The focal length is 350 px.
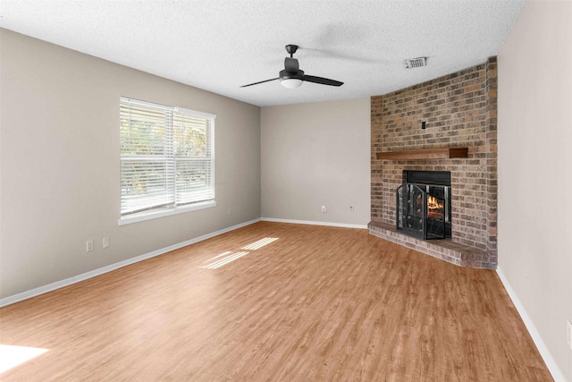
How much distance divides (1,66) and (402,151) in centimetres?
500

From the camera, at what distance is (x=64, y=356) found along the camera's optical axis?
2.26m

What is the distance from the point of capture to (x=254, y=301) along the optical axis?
3188mm

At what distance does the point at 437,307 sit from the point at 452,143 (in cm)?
269

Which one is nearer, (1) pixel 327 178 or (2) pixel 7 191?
(2) pixel 7 191

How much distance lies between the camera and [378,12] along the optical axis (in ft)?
9.46

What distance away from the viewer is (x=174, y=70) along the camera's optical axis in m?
4.53

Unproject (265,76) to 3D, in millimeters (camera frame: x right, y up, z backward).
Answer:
(-282, 1603, -4902)

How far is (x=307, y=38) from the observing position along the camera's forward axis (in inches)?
135

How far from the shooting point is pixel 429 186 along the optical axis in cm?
538

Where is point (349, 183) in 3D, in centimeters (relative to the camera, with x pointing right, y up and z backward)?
(123, 14, -685)

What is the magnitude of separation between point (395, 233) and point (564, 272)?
3642mm

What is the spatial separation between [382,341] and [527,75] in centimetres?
229

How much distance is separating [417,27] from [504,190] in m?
1.88

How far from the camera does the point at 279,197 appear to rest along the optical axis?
25.0ft

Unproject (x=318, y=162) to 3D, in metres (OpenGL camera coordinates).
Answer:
(0.67, 0.59, -7.16)

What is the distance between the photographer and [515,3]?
2746 millimetres

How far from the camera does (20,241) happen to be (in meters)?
3.28

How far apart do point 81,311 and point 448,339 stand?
294cm

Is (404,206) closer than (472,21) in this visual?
No

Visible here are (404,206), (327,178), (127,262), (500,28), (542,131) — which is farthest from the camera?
(327,178)

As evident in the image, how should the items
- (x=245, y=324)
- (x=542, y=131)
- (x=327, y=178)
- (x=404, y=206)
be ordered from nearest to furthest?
(x=542, y=131) → (x=245, y=324) → (x=404, y=206) → (x=327, y=178)

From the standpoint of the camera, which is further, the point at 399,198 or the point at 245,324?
the point at 399,198
